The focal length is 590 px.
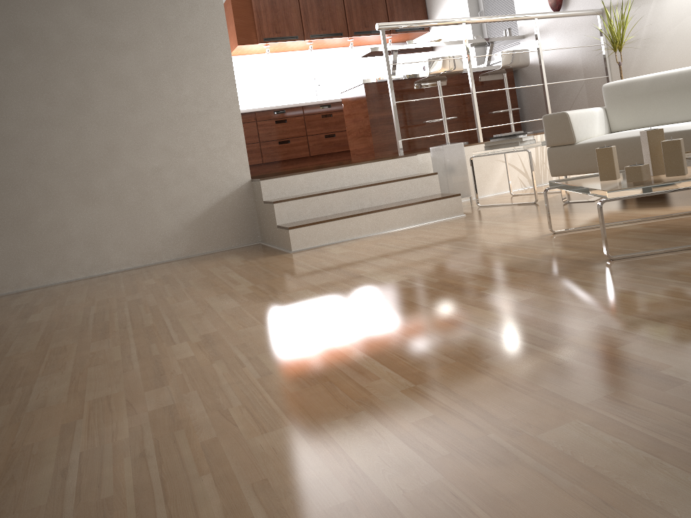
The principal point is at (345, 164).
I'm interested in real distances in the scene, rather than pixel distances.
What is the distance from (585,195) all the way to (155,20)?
10.2ft

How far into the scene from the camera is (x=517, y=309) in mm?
1712

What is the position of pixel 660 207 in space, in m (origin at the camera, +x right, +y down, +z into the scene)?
(1.64, 0.22, 3.07)

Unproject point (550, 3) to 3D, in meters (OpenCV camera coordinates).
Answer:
(2.07, -1.62, 5.94)

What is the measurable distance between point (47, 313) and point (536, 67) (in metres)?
5.30

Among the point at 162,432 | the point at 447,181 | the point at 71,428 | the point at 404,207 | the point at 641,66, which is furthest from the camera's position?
the point at 641,66

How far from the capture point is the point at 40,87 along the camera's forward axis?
368 centimetres

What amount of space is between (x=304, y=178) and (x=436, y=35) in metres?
4.70

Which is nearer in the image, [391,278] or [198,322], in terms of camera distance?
[198,322]

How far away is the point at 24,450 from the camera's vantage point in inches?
49.7

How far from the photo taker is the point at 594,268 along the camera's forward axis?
204 centimetres

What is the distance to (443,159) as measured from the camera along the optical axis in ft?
14.5

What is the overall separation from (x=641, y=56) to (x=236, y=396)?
16.2 feet

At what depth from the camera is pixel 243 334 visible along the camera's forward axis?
1.89 metres

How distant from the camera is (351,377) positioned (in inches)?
54.8

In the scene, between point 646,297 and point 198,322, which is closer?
point 646,297

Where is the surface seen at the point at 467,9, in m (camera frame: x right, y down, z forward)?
(1.52, -1.94, 7.36)

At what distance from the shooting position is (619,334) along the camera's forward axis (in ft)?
4.59

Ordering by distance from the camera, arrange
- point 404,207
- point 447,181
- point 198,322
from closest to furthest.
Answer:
point 198,322 < point 404,207 < point 447,181

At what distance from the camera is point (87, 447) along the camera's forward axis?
1.23 meters

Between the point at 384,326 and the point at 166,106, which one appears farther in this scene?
the point at 166,106

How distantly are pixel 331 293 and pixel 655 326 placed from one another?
3.89 feet

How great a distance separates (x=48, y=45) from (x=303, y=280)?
2365 mm
